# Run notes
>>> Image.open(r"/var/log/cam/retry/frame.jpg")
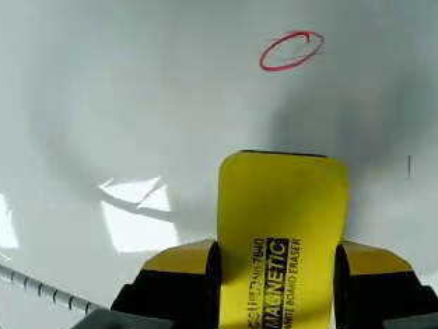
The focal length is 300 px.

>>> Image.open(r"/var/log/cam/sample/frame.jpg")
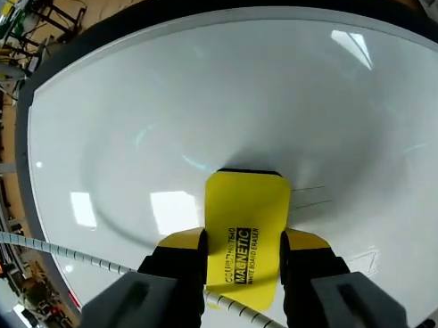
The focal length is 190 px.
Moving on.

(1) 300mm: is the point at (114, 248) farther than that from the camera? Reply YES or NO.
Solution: NO
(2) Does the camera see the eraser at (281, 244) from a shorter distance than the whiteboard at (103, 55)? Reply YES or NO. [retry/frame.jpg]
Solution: YES
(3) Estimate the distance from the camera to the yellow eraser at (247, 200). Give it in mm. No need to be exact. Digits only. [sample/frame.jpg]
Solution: 99
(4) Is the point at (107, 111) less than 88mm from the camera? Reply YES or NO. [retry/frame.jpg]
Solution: NO
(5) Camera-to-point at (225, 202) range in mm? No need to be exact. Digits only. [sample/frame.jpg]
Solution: 100
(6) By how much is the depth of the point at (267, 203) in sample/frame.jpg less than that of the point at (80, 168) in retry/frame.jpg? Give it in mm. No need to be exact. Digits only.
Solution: 95
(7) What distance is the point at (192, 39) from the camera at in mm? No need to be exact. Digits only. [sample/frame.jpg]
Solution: 127
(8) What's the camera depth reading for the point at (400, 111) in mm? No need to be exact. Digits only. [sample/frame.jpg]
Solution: 101
